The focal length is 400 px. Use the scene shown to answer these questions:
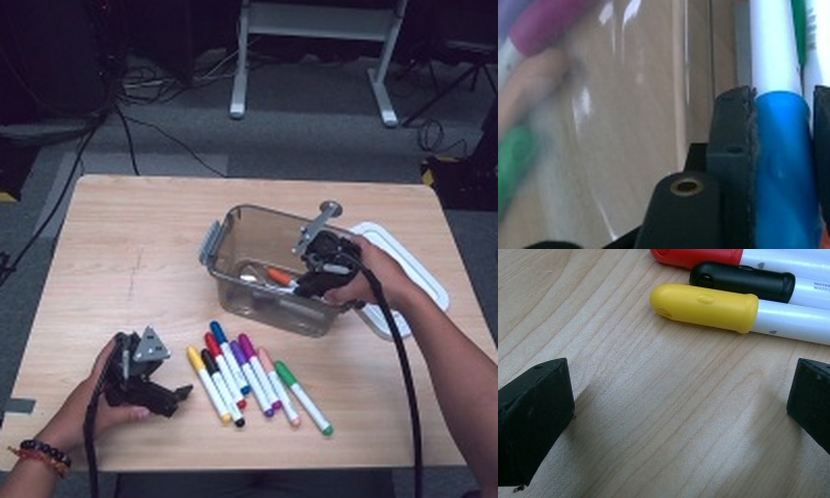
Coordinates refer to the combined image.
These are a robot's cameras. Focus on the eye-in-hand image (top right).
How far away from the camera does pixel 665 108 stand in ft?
0.615

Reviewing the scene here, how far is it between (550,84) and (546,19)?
29mm

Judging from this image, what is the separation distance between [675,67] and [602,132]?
4.4 centimetres

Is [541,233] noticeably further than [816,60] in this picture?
Yes

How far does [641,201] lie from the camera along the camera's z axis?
0.618 ft

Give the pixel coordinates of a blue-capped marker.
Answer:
(773, 36)

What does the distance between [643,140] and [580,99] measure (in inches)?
1.36

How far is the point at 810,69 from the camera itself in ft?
0.524

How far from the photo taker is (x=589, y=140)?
19.4 centimetres

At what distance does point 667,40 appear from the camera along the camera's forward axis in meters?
0.188

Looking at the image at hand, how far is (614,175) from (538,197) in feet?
0.115

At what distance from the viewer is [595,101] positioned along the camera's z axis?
0.194 metres

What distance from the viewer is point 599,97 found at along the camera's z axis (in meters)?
0.194

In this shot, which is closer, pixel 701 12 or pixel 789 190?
pixel 789 190

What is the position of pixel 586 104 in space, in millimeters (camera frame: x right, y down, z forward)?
(-34, -9, 195)

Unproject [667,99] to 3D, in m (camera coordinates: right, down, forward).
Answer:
(0.002, -0.012, 0.188)

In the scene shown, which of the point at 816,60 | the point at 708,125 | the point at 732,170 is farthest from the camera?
the point at 708,125

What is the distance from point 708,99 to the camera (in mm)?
184
